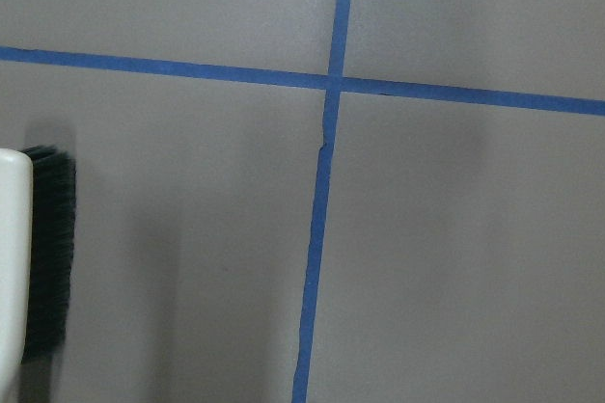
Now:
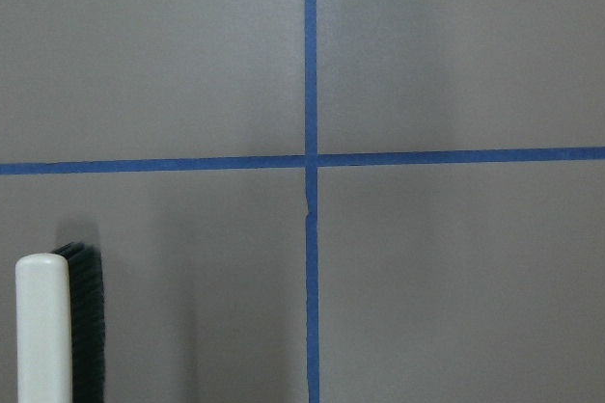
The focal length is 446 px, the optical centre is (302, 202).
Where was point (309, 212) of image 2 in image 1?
[324, 143]
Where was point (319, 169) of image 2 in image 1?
[342, 94]
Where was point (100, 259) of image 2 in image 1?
[75, 169]
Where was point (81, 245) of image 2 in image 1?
[53, 148]
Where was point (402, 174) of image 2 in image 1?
[438, 112]
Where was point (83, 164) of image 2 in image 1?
[64, 55]
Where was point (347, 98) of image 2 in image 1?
[386, 14]
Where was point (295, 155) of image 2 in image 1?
[316, 74]
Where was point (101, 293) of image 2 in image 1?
[72, 208]
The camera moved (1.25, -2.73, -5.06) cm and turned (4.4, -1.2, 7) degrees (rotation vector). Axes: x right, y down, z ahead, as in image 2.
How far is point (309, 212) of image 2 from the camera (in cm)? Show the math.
Match in image 1: (324, 143)
Lens distortion: small
Corrected for the turn = (324, 143) rotated by (-4.4, 1.2, -7) degrees = (328, 175)
Shift in y = 175 - 212 = -37 px
Pixels from centre = 175 - 202 = -27 px
Depth = (focal length * move down - pixels from centre * move ahead) / shift = (446 * (-2.73) - (-27) * (-5.06)) / (-37) = (-1217.58 - 136.62) / (-37) = -1354.2 / (-37) = 36.6 cm
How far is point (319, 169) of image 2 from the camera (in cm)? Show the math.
Match in image 1: (342, 94)
Lens distortion: small
Corrected for the turn = (342, 94) rotated by (-4.4, 1.2, -7) degrees = (339, 125)
Shift in y = 125 - 169 = -44 px
Pixels from centre = 125 - 202 = -77 px
Depth = (focal length * move down - pixels from centre * move ahead) / shift = (446 * (-2.73) - (-77) * (-5.06)) / (-44) = (-1217.58 - 389.62) / (-44) = -1607.2 / (-44) = 36.5 cm
